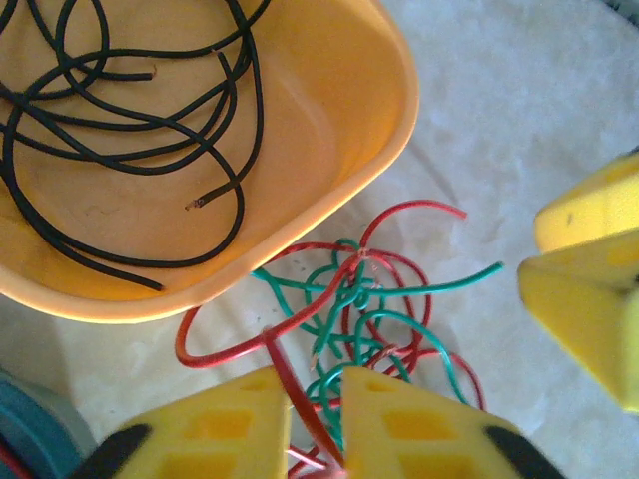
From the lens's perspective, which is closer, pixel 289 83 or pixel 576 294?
pixel 576 294

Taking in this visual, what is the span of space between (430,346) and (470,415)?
0.137 m

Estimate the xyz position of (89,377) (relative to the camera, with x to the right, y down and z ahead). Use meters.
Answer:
(-0.088, 0.053, 0.154)

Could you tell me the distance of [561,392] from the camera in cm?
21.4

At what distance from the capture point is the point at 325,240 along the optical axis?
0.645 feet

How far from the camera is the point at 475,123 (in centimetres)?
24.4

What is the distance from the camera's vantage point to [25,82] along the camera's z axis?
0.555 ft

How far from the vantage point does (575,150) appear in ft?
0.864

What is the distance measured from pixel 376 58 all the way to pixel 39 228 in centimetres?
14.9

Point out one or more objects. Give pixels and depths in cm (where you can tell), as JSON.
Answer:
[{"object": "table", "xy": [519, 120], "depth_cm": 25.6}, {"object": "red cable", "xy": [290, 384]}, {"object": "yellow bin", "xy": [384, 120], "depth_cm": 15.9}]

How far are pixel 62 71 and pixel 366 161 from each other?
0.428 feet

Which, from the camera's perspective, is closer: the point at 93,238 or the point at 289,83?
the point at 93,238

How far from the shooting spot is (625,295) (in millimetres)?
74

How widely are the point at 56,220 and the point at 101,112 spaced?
5.3 centimetres

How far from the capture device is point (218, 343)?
0.171 metres

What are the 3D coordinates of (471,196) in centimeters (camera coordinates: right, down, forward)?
(9.3, -2.7, 22.9)

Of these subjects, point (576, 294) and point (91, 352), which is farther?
point (91, 352)

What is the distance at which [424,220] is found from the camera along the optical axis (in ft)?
0.709
